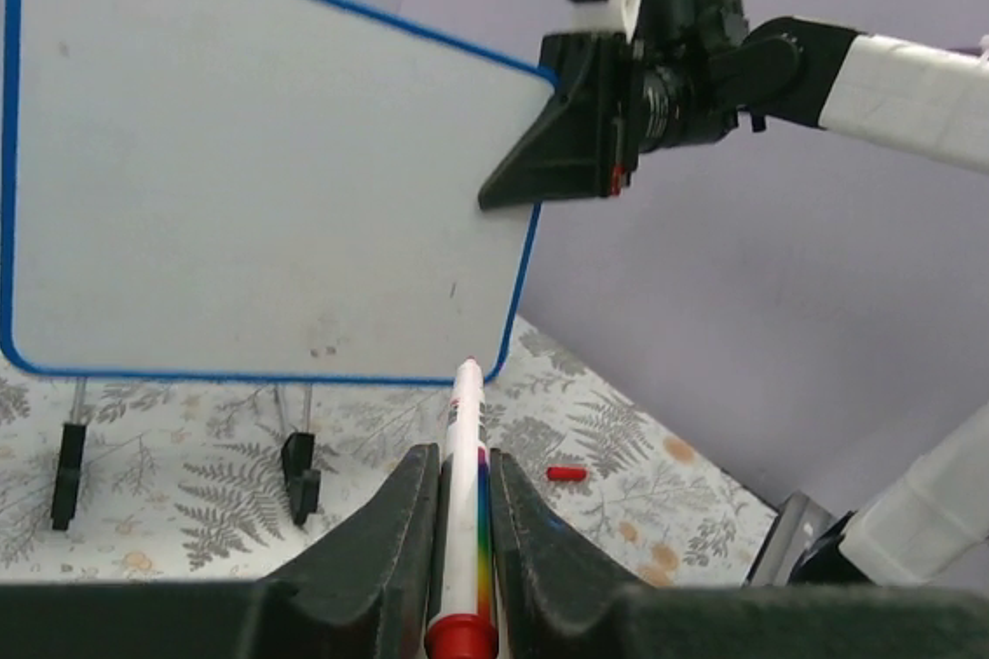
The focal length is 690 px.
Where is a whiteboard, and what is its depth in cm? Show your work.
Pixel: (250, 157)
Edge pixels: (4, 165), (487, 174)
Size in the image = √((487 - 4)² + (174 - 165)²) = 483 px
True size ≈ 25.2 cm
Distance = focal length × true size / size in the image = 690 × 25.2 / 483 = 36.0 cm
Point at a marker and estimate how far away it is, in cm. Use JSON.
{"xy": [459, 638], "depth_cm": 9.1}
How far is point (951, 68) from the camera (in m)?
0.377
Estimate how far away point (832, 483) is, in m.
0.765
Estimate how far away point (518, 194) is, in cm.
43.0
